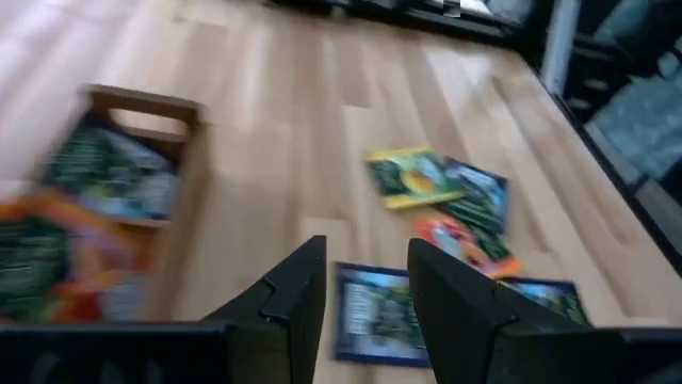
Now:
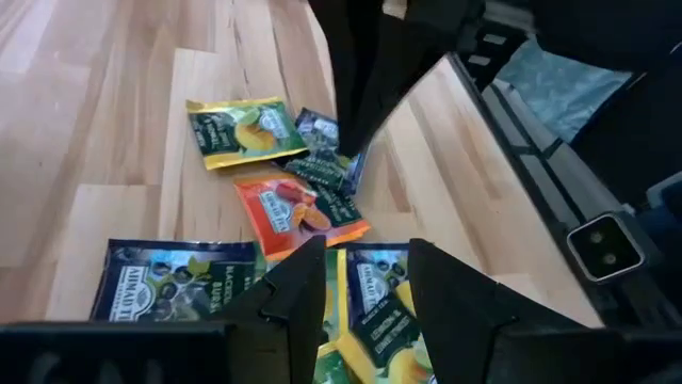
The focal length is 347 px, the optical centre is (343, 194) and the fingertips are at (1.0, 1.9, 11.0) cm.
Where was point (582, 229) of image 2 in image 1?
out of view
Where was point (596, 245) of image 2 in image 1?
out of view
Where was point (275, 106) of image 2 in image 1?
[426, 154]
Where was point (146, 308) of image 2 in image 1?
[370, 317]
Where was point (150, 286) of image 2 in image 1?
[368, 300]
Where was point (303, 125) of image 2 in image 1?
[451, 172]
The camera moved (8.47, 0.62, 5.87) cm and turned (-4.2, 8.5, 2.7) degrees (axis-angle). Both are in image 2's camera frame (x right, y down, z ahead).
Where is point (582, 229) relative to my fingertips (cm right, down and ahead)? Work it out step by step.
In image 1: out of view, so can't triangulate
Depth ≈ 28.5 cm
Right of the camera ≈ 19.9 cm
Down from the camera ≈ 2.9 cm
Offset = (right, down, depth) − fingertips = (19.9, 2.9, 28.5) − (1.0, 1.9, 11.0) = (18.9, 1.0, 17.5) cm
Would the fingertips close on that exact spot? no
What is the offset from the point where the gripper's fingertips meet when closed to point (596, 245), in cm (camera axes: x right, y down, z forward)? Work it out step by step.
In image 1: out of view, so can't triangulate
Depth ≈ 27.4 cm
Right of the camera ≈ 20.3 cm
Down from the camera ≈ 4.1 cm
Offset = (right, down, depth) − fingertips = (20.3, 4.1, 27.4) − (1.0, 1.9, 11.0) = (19.3, 2.2, 16.4) cm
Would the fingertips close on that exact spot? no
